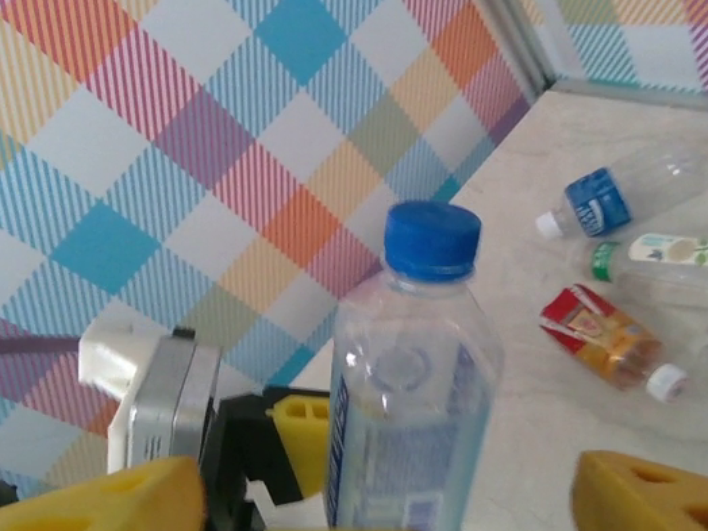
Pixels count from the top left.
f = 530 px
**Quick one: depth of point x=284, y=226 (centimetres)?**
73.0 centimetres.

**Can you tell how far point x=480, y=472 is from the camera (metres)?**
0.500 metres.

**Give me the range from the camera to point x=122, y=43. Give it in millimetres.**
571 millimetres.

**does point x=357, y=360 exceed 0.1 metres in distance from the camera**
Yes.

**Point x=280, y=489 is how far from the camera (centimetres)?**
26.6 centimetres.

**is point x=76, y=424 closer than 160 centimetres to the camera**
Yes.

